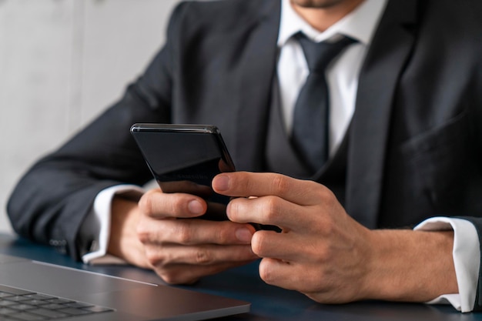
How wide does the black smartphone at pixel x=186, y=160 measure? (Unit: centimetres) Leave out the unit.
6.3
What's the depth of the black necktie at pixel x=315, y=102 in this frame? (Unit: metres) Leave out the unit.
1.173
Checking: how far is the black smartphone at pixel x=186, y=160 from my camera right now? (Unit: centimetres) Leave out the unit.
80.7
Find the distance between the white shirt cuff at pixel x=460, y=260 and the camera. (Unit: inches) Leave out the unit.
33.9
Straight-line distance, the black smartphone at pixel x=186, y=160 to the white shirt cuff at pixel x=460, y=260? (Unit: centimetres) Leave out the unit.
24.3
